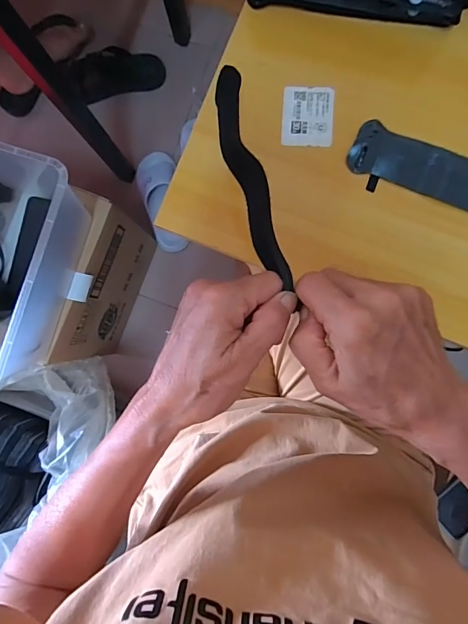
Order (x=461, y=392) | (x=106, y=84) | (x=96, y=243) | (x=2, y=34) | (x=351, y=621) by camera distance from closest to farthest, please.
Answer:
(x=351, y=621) < (x=461, y=392) < (x=2, y=34) < (x=96, y=243) < (x=106, y=84)

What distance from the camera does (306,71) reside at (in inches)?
14.91

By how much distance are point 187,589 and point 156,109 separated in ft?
3.140

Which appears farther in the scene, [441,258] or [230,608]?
[441,258]

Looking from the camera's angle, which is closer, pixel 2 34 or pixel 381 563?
pixel 381 563

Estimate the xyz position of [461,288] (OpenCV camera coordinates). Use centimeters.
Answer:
(21.3, -2.2, 35.9)

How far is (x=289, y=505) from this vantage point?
263mm

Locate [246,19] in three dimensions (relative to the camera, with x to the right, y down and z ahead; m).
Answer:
(0.013, -0.289, 0.379)

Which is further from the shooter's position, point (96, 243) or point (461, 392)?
point (96, 243)

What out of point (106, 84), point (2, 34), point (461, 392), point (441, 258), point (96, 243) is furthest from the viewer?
point (106, 84)

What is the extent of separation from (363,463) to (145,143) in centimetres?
85.7

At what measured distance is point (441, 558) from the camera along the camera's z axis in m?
0.254

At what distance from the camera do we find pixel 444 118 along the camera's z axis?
37.3cm

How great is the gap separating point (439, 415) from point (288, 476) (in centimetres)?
12.6

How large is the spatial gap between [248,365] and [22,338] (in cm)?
38.2

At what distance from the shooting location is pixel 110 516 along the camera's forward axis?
0.271 m

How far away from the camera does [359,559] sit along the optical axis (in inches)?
8.97

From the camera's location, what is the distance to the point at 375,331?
7.85 inches

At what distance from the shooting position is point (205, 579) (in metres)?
0.200

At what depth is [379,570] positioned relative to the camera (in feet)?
0.724

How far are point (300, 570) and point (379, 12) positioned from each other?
0.475m

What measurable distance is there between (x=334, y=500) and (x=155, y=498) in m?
0.177

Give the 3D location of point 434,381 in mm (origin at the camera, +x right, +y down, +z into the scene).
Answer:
(110, 38, 211)
